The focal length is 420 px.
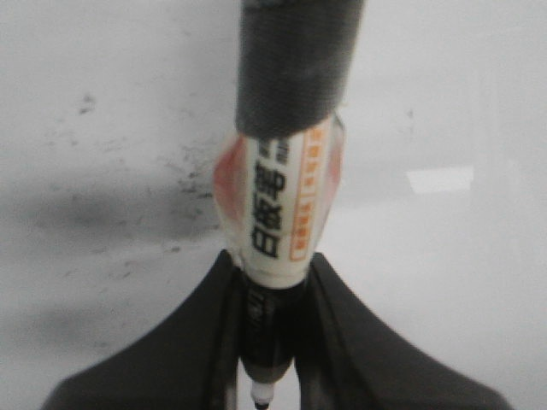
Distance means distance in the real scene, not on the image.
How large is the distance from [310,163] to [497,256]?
0.455ft

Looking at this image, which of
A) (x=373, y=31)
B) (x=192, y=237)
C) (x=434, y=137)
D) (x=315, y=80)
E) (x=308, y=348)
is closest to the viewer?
(x=315, y=80)

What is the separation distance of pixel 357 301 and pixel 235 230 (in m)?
0.032

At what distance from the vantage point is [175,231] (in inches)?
6.52

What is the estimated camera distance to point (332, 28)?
0.068 meters

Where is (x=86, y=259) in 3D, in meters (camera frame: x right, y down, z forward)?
(-0.077, 0.030, 0.173)

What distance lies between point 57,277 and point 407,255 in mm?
148

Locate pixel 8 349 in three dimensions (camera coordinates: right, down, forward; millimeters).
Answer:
(-132, 81, 209)

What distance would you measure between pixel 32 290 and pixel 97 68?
0.371ft

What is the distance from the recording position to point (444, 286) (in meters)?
0.192

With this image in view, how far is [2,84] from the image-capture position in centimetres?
12.5

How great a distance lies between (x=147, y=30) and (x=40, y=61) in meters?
0.033

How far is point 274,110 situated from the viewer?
74 millimetres

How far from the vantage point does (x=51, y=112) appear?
0.131m

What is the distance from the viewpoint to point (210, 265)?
178mm

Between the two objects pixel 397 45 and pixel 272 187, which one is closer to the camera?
pixel 272 187

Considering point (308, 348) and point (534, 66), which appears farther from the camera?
point (534, 66)

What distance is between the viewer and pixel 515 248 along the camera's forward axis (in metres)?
0.178

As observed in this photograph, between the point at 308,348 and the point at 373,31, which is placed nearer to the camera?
the point at 308,348

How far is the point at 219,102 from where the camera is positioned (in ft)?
0.432

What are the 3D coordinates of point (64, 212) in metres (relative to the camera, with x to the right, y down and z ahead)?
(-0.078, 0.010, 0.157)

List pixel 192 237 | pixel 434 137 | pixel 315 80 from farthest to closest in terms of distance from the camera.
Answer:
1. pixel 192 237
2. pixel 434 137
3. pixel 315 80
